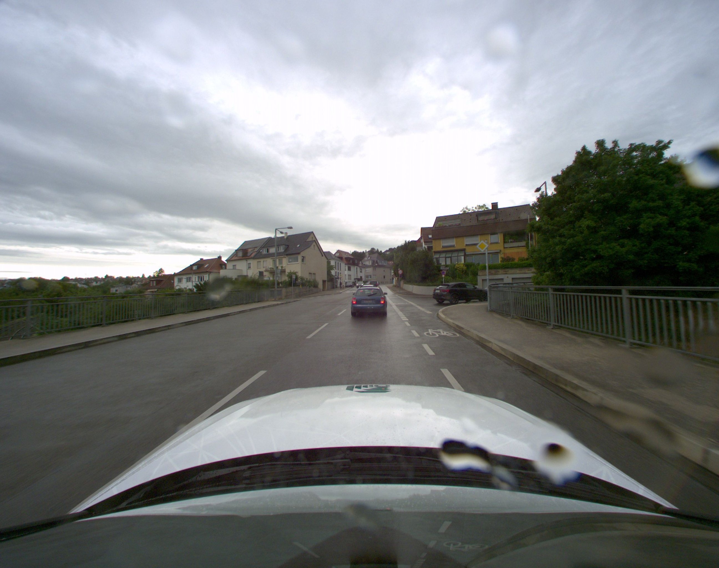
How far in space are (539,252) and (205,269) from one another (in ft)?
219

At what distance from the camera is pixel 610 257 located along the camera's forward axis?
39.8ft

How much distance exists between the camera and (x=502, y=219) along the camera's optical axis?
37079mm

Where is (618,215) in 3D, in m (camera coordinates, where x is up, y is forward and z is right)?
(3.34, 13.66, 12.91)

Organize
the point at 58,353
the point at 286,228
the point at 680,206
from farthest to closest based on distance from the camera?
the point at 286,228 → the point at 680,206 → the point at 58,353

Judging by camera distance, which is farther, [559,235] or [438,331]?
[559,235]

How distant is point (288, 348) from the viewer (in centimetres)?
668

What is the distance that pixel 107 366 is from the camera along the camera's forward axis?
5809mm

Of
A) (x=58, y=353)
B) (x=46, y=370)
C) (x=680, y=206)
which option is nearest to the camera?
(x=46, y=370)

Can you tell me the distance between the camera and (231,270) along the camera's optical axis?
55.2 meters

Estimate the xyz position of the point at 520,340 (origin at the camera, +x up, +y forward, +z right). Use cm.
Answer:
(-133, 621, 360)

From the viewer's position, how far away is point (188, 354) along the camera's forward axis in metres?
6.47

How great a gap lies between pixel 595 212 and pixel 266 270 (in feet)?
162

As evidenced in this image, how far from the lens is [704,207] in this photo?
13370mm

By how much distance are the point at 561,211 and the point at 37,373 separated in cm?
1993

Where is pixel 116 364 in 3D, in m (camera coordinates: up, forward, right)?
(-1.76, 5.80, -5.34)

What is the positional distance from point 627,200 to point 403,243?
39002 millimetres

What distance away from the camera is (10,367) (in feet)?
20.0

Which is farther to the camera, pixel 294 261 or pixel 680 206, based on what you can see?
pixel 294 261

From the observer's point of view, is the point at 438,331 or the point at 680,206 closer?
the point at 438,331

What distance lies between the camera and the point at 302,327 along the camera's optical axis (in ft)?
33.1

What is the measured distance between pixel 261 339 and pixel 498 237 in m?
37.1

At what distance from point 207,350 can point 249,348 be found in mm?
1150
